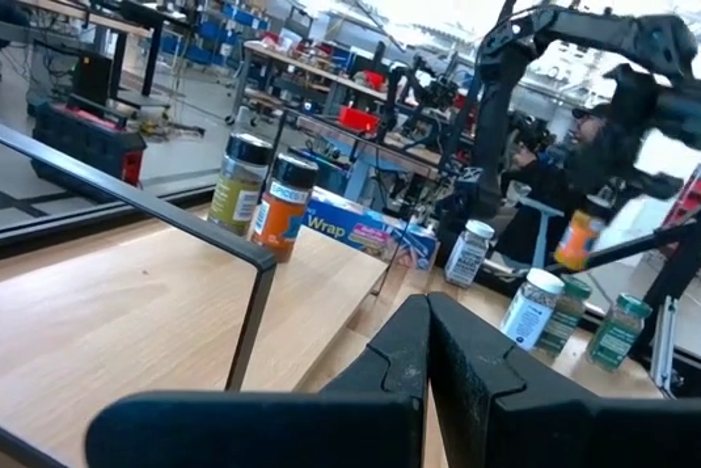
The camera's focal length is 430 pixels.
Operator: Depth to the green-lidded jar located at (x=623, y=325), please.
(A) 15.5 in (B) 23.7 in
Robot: B
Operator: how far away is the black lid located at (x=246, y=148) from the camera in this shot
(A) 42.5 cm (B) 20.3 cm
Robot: A
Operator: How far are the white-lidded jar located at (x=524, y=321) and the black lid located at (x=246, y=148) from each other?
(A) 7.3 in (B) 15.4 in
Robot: B
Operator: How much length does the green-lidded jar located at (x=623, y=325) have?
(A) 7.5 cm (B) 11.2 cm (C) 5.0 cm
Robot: B
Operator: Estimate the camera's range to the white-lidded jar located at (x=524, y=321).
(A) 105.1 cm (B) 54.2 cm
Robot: B
